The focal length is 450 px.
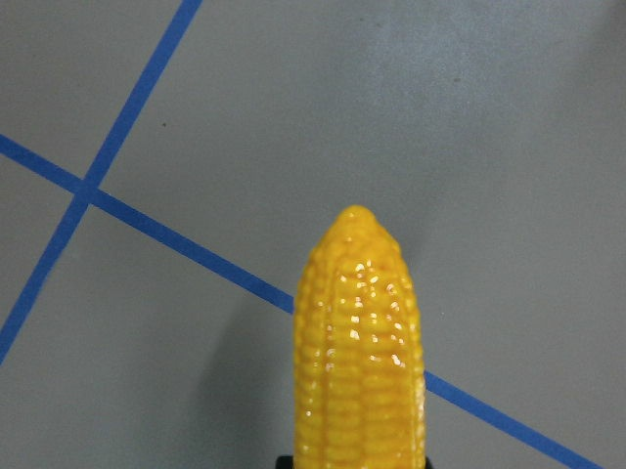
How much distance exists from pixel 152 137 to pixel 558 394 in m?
0.292

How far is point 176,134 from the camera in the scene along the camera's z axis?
26.4cm

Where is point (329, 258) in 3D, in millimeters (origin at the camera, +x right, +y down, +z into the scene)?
(5, 8, 146)

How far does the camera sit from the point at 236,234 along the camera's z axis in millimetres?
269

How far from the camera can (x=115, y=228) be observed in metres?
0.267

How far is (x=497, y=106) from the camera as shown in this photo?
0.872 ft

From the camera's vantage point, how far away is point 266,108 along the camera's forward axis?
26.4cm

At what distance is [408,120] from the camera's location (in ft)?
0.871

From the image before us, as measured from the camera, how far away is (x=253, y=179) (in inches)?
10.49

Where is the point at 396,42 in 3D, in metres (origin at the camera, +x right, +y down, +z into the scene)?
(0.048, -0.111, 0.262)

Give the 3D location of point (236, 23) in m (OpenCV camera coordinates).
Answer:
(-0.044, -0.121, 0.260)

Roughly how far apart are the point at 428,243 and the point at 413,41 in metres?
0.119

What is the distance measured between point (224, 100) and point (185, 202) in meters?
0.064

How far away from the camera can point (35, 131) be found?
0.861 ft

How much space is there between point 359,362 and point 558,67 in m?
0.232

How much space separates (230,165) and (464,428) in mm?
216

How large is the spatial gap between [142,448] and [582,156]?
32.1cm

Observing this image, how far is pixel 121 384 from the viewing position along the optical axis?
274mm
